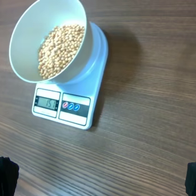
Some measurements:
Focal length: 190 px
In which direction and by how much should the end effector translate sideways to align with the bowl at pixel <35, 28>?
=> 13.8 centimeters to the left or so.
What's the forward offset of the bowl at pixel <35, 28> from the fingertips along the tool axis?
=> Around 33.1 centimeters to go.
